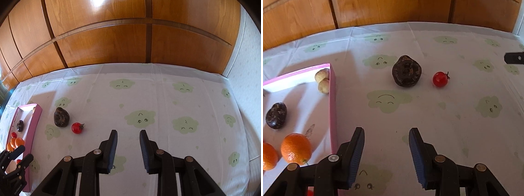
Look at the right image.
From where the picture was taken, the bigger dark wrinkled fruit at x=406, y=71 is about 220 mm away.
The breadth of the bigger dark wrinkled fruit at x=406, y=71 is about 46 mm.
